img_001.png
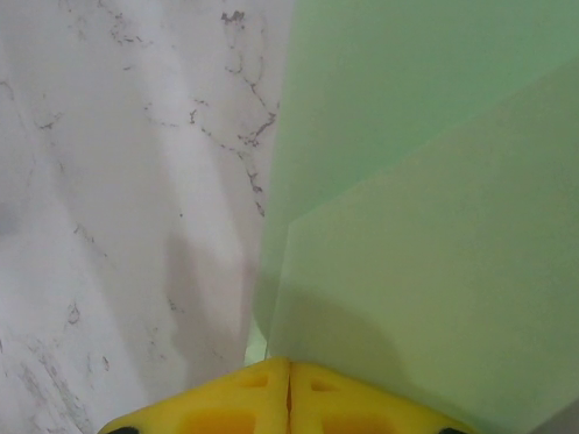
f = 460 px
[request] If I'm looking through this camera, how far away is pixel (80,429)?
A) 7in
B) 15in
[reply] A
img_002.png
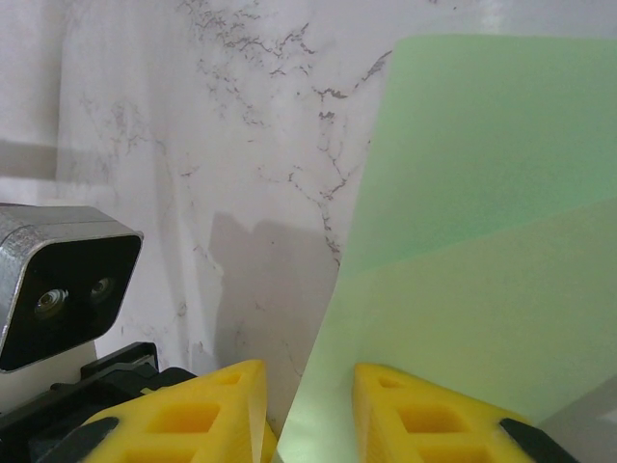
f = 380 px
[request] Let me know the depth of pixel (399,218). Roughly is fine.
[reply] 4in.
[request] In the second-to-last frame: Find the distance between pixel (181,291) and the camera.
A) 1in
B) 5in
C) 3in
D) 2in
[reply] B
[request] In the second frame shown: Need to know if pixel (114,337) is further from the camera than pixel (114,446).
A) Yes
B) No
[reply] A
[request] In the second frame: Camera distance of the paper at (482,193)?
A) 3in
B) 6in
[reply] A
